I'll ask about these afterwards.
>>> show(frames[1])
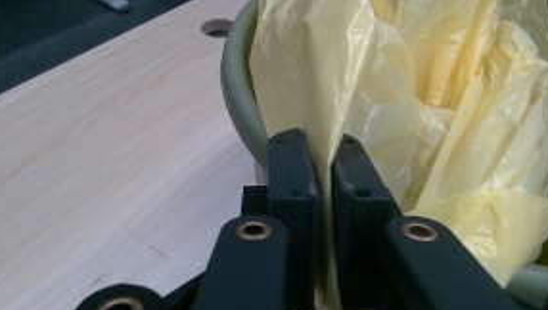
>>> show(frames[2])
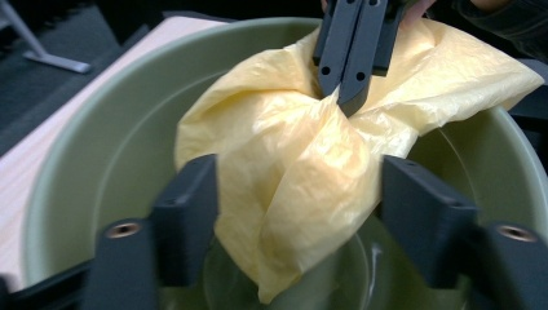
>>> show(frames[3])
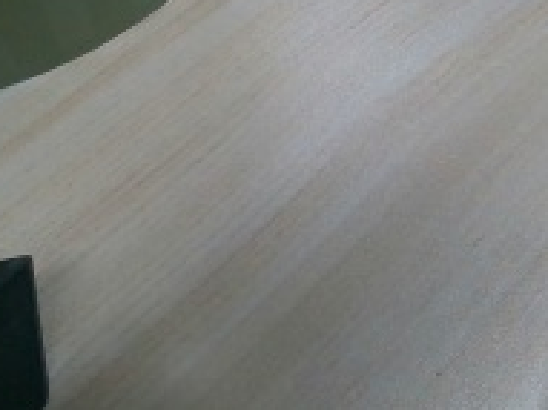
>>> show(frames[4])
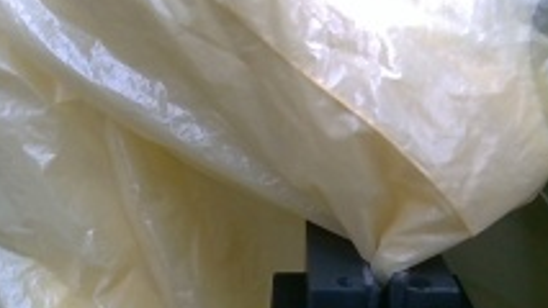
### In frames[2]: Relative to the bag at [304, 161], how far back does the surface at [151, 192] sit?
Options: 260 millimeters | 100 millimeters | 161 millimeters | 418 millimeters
100 millimeters

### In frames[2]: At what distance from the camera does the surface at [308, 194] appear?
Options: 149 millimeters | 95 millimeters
95 millimeters

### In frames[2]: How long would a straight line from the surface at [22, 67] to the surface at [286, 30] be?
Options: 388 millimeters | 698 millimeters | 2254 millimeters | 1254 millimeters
2254 millimeters

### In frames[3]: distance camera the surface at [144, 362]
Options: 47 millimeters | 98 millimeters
98 millimeters

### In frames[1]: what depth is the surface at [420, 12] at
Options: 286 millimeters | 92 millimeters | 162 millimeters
162 millimeters

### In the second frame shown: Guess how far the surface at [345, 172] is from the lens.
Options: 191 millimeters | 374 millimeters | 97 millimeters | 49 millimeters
97 millimeters

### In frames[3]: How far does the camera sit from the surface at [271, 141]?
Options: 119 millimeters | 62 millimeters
119 millimeters

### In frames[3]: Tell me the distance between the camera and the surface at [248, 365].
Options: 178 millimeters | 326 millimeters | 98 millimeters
98 millimeters

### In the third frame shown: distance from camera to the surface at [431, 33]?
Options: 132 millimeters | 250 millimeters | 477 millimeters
132 millimeters

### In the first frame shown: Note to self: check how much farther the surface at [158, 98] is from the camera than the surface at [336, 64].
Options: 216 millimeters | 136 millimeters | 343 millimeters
343 millimeters

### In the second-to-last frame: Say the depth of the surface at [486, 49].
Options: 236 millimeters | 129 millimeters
129 millimeters

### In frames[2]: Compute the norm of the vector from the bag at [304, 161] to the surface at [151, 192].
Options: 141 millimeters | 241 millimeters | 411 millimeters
141 millimeters

